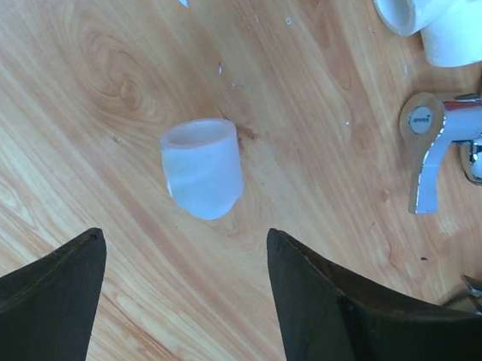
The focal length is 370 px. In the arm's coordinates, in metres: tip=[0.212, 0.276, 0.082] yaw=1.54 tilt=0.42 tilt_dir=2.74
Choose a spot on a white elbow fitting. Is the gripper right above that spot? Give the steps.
White elbow fitting: at (467, 21)
Where the gripper would land: (158, 168)
Offset right in the picture ~ 0.134 m
Offset up in the picture ~ 0.077 m
Picture right, in the arm's axes = (cos(yaw), sin(yaw)) = (cos(1.54), sin(1.54)) = (0.031, 1.000)
Picture up, in the arm's axes = (-sin(yaw), cos(yaw)) = (-1.000, 0.031)
Move = offset right * picture right + offset up * picture up = 0.134 * (0.031, 1.000) + 0.077 * (-1.000, 0.031) = (-0.073, 0.136) m
New position = tip + move = (0.212, 0.276) + (-0.073, 0.136) = (0.139, 0.412) m
Length of the move = sqrt((-0.073)**2 + 0.136**2) = 0.154 m
Lined up (within 0.02 m)? 0.154 >= 0.02, so no
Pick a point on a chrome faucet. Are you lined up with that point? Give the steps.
Chrome faucet: at (444, 119)
Where the gripper would land: (158, 168)
Offset right in the picture ~ 0.143 m
Offset up in the picture ~ 0.031 m
Picture right, in the arm's axes = (cos(yaw), sin(yaw)) = (cos(1.54), sin(1.54)) = (0.031, 1.000)
Picture up, in the arm's axes = (-sin(yaw), cos(yaw)) = (-1.000, 0.031)
Move = offset right * picture right + offset up * picture up = 0.143 * (0.031, 1.000) + 0.031 * (-1.000, 0.031) = (-0.027, 0.144) m
New position = tip + move = (0.212, 0.276) + (-0.027, 0.144) = (0.185, 0.420) m
Length of the move = sqrt((-0.027)**2 + 0.144**2) = 0.147 m
Lined up (within 0.02 m)? 0.147 >= 0.02, so no
